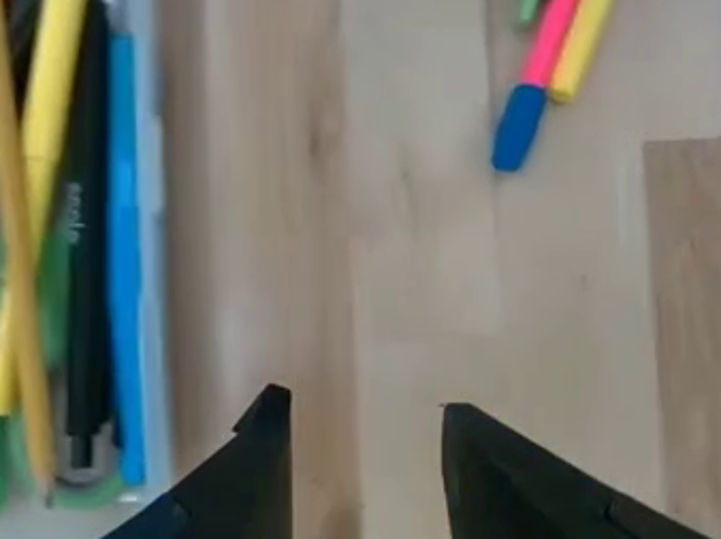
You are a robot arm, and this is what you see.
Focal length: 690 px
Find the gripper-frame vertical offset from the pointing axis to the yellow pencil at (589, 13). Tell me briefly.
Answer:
It's 7.1 cm up.
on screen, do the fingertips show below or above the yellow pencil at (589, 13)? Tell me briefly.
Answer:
In the 2D image, the fingertips are below the yellow pencil at (589, 13).
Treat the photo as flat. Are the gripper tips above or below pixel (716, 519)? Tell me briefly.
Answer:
The gripper tips appear above pixel (716, 519) in the photo.
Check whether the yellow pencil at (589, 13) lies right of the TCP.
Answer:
Yes.
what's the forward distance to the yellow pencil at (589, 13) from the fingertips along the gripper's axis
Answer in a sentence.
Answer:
The approach depth from the fingertips to the yellow pencil at (589, 13) is about 12.3 cm.
